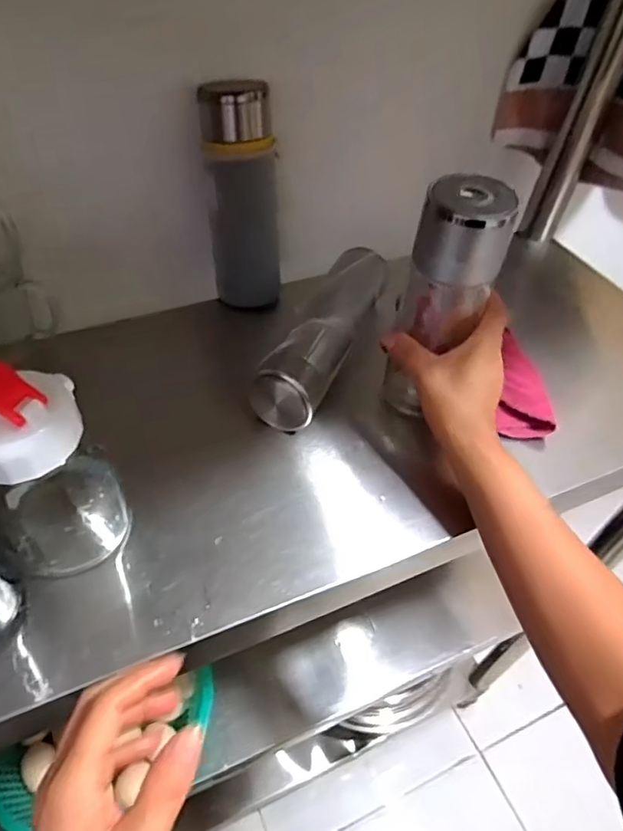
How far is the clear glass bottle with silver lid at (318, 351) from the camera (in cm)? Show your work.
Edges: (367, 248), (267, 425)
Actual span ~ 20.5 cm
Apparent span = sqrt((367 - 267)**2 + (425 - 248)**2) = 203 px
Focal length ~ 560 px
Distance = focal length * actual span / apparent span = 560 * 20.5 / 203 = 56.6 cm
